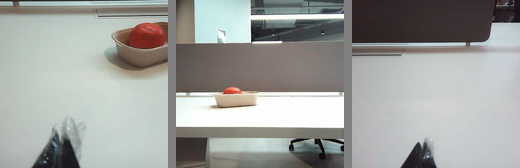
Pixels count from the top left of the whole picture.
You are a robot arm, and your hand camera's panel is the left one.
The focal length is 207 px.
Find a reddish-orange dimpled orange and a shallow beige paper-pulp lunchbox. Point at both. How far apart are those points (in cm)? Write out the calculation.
Reddish-orange dimpled orange: at (147, 36), depth: about 42.5 cm
Shallow beige paper-pulp lunchbox: at (158, 54), depth: about 41.6 cm
Difference across the image: about 4.3 cm
Depth difference = 42.5 - 41.6 = 0.9 cm
Straight-line distance = sqrt(difference across the image^2 + depth difference^2) = sqrt(4.3^2 + 0.9^2) = 4.4 cm
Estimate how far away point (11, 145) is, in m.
0.270
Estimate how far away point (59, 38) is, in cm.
56.7
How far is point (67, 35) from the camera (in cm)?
57.9
